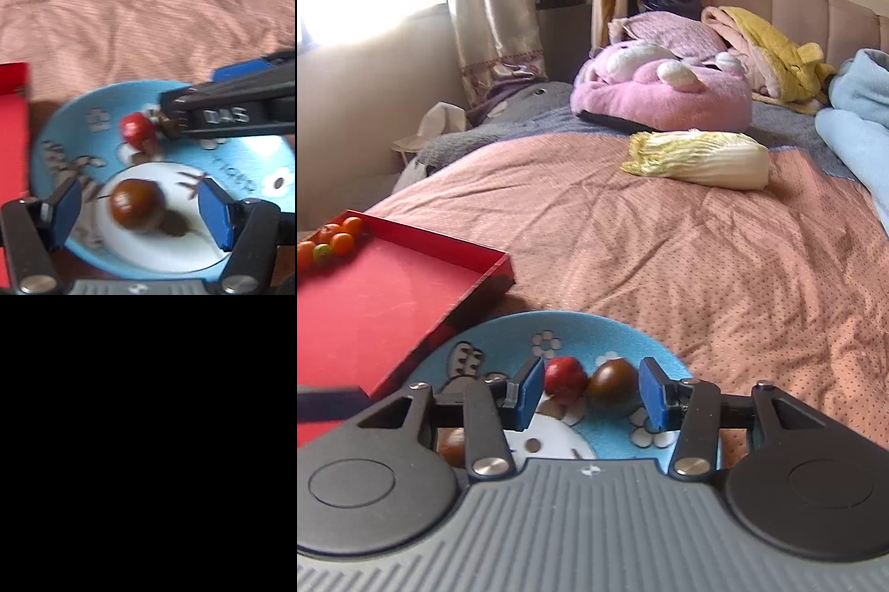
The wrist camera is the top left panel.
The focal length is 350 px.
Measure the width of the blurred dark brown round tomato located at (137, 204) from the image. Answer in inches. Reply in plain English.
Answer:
Side to side, the width of the blurred dark brown round tomato located at (137, 204) is about 1.5 inches.
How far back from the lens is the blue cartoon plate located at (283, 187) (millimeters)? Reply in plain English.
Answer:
In camera coordinates, the blue cartoon plate located at (283, 187) has a depth of 245 millimeters.
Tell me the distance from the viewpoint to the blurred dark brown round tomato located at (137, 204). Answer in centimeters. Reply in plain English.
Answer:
The camera is separated from the blurred dark brown round tomato located at (137, 204) by 21.3 centimeters.
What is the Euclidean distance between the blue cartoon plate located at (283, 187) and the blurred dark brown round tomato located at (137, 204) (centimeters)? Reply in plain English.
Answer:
As the crow flies, the blue cartoon plate located at (283, 187) to the blurred dark brown round tomato located at (137, 204) is 11.7 centimeters.
